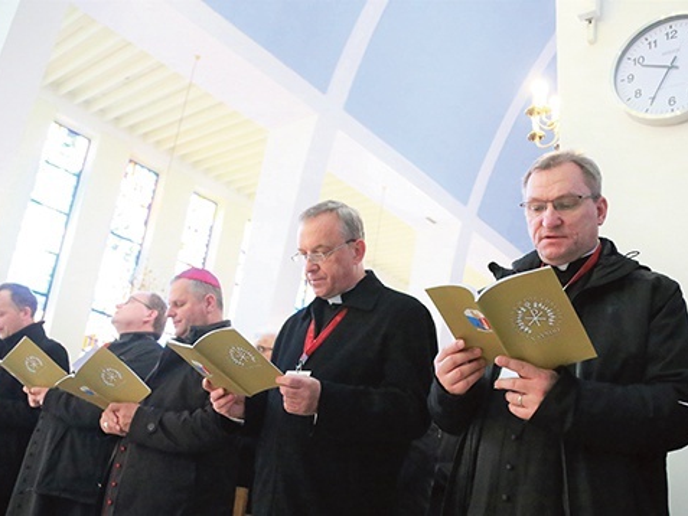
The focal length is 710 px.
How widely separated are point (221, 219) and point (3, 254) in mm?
4696

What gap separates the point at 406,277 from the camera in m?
19.8

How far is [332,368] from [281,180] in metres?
5.81

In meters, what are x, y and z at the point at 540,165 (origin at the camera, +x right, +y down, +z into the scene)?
(0.55, -0.26, 1.98)

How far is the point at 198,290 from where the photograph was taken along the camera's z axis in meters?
3.33

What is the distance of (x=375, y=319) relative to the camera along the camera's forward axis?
8.20ft

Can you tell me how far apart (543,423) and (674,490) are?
4.40ft

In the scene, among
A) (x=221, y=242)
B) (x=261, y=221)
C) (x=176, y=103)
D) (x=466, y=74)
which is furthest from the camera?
(x=221, y=242)

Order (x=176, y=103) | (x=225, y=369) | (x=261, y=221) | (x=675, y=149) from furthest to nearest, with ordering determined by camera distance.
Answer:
(x=176, y=103), (x=261, y=221), (x=675, y=149), (x=225, y=369)

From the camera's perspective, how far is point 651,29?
3.13 metres

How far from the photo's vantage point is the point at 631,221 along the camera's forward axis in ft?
9.62

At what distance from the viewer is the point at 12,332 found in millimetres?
4329

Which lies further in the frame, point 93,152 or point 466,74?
point 93,152

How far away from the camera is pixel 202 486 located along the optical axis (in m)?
2.85

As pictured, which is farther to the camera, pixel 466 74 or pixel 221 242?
pixel 221 242

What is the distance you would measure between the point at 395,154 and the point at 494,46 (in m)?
2.01

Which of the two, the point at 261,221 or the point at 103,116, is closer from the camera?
the point at 261,221

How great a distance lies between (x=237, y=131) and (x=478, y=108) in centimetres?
502

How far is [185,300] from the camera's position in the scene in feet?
10.8

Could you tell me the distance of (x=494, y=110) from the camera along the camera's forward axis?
1026 cm

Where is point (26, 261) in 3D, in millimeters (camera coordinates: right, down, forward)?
(-5417, 62, 12409)

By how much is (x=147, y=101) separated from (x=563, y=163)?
37.6ft

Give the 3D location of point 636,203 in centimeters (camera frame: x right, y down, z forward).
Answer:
(123, -23, 293)
